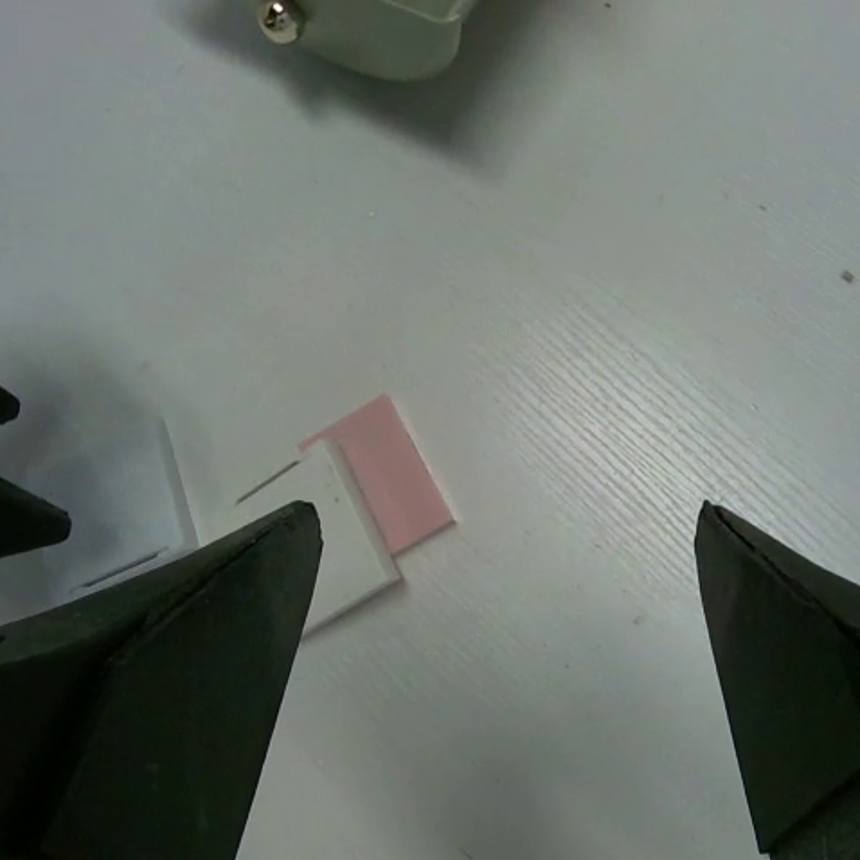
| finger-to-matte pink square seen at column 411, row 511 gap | 19.9 centimeters |
